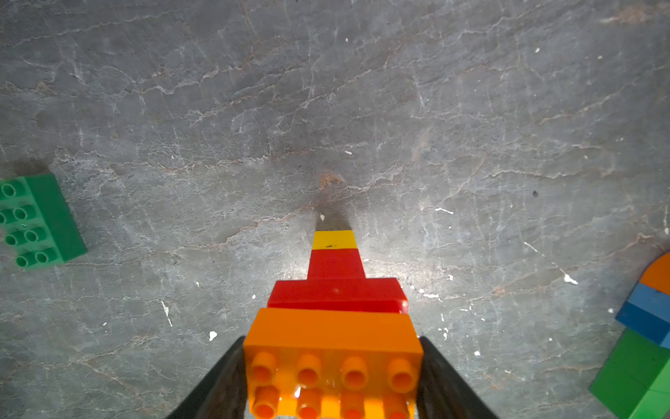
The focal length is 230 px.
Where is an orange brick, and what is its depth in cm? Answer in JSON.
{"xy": [350, 357], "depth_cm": 8.1}
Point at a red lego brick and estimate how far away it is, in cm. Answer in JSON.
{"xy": [366, 294], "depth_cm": 11.0}
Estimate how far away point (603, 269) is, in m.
0.207
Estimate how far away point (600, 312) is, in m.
0.218
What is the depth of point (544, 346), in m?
0.226
